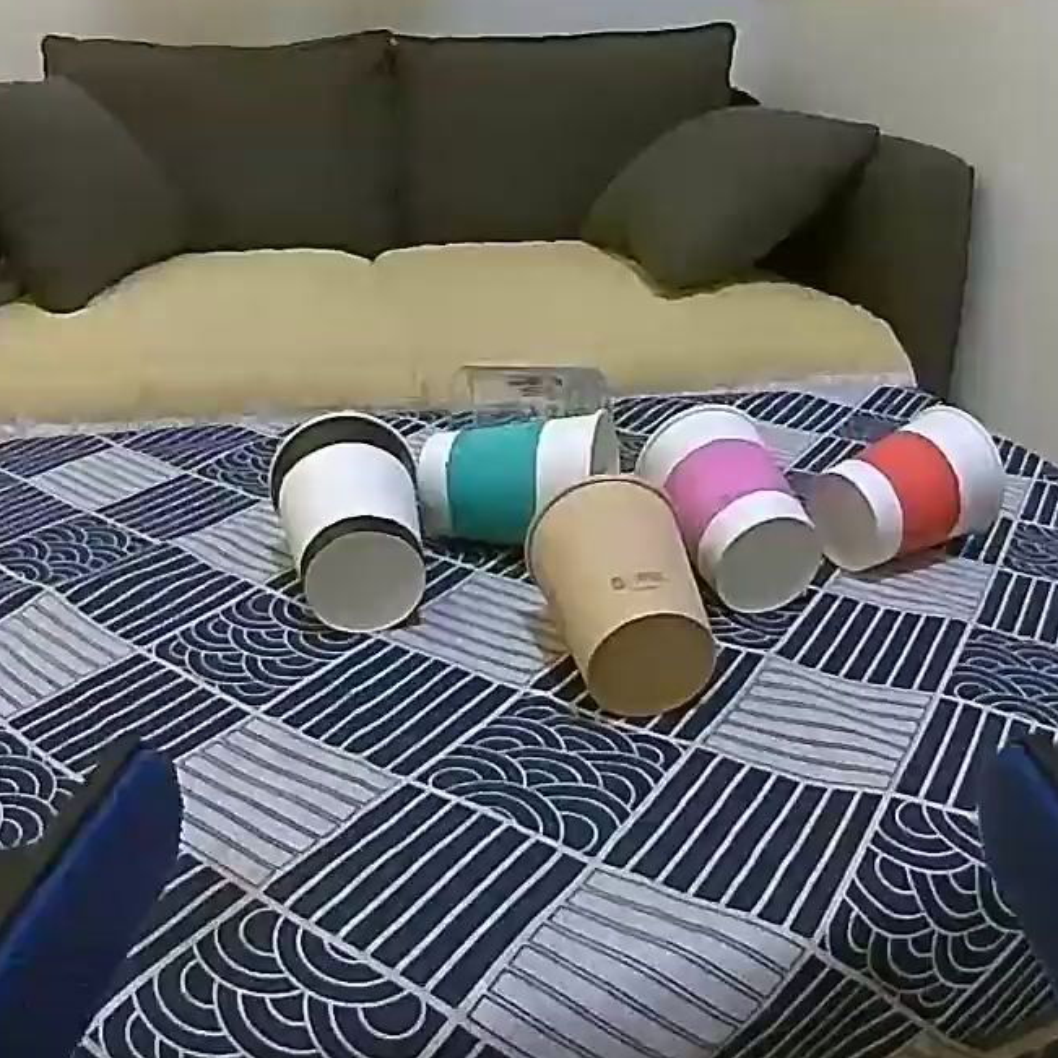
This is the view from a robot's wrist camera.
Input: To slide the pink cup located at [727, 502] toward the centre of the photo, which side of it should I push, right or left?
Output: Right
Input: If someone looks at this photo as it is, which side, right or left, should they search for the red cup located at [904, 489]?
Output: Right
Input: If a laser pointer's dot moved from the pink cup located at [727, 502] to the red cup located at [904, 489] on a screen displaying this picture, would it travel left or right?
Output: Right
